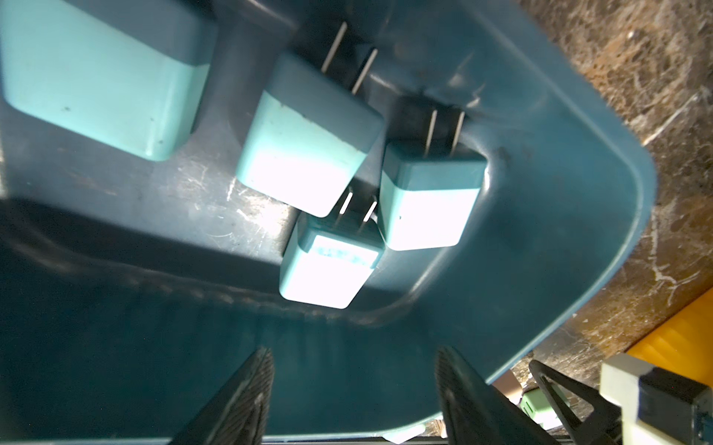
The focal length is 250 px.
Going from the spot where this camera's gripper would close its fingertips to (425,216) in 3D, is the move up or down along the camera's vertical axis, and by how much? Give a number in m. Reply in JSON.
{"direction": "up", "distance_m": 0.051}

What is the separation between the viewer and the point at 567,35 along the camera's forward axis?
0.370 feet

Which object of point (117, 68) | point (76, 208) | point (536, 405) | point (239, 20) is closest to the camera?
point (117, 68)

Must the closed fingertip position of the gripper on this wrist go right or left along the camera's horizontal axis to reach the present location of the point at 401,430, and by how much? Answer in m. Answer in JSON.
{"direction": "right", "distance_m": 0.027}

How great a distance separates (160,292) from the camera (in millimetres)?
130

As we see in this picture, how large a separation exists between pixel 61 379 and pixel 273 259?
8.8cm

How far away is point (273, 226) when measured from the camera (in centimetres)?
13.1

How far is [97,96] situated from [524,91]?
4.47 inches

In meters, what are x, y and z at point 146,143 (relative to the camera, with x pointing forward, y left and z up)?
(0.077, 0.063, 0.021)

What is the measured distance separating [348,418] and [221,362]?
71 millimetres

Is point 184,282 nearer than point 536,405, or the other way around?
point 184,282

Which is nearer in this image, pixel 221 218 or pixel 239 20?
pixel 239 20

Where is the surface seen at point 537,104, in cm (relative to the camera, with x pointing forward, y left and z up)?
(6.6, -4.9, 2.8)

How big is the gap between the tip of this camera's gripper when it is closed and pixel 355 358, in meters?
0.07

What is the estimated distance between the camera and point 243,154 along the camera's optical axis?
87 mm

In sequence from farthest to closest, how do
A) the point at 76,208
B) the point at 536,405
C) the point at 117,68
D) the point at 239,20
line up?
the point at 536,405 > the point at 76,208 > the point at 239,20 > the point at 117,68

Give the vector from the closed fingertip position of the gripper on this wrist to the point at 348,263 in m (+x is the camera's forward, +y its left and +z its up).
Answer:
(0.023, 0.002, 0.030)

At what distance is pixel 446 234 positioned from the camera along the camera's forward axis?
12.1cm

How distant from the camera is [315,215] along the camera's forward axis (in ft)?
0.34

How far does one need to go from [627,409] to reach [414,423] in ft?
0.51

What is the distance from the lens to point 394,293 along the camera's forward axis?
174 mm

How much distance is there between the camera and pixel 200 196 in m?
0.12

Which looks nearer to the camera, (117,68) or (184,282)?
(117,68)

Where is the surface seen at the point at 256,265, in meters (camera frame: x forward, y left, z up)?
(0.141, 0.054, -0.025)

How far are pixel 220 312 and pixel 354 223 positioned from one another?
3.53 inches

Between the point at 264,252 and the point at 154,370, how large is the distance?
0.07 meters

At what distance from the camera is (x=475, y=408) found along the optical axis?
0.07 metres
